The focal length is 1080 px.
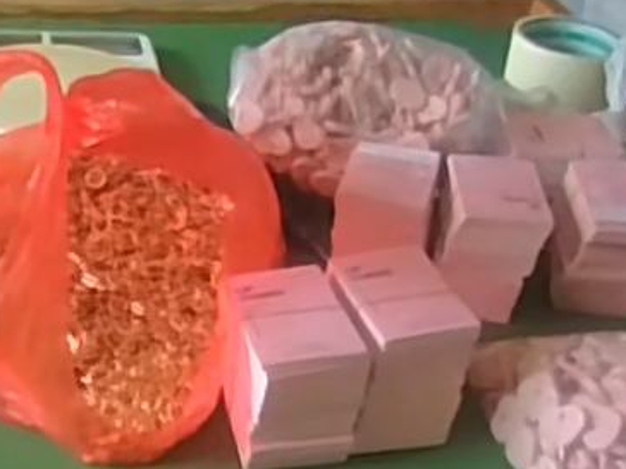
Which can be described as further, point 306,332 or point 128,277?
point 128,277

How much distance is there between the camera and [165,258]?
0.58 metres

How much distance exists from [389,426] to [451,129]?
0.673 ft

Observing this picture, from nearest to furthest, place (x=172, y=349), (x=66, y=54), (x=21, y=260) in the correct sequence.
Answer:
1. (x=21, y=260)
2. (x=172, y=349)
3. (x=66, y=54)

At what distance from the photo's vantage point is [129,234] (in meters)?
0.59

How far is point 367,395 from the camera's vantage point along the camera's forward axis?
18.60 inches

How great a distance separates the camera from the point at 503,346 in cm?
52.1

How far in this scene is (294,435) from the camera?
46.5 centimetres

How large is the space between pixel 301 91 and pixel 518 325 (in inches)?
7.34

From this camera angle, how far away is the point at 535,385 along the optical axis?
0.49m

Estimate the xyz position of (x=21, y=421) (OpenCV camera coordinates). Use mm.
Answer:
(-128, 82, 466)

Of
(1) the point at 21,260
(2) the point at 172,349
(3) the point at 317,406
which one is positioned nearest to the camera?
(1) the point at 21,260

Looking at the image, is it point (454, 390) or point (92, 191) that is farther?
point (92, 191)

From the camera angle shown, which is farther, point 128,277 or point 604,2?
point 604,2

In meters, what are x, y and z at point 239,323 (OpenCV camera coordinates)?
(-0.031, 0.038, 0.461)

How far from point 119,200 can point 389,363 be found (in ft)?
0.70

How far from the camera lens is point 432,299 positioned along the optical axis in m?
0.49

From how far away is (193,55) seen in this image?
80.9 cm

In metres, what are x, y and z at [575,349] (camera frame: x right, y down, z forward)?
(0.121, 0.053, 0.504)

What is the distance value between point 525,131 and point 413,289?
18.7 cm

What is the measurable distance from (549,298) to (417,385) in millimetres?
155

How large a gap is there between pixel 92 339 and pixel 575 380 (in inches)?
9.07

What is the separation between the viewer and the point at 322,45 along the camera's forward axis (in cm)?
65.0
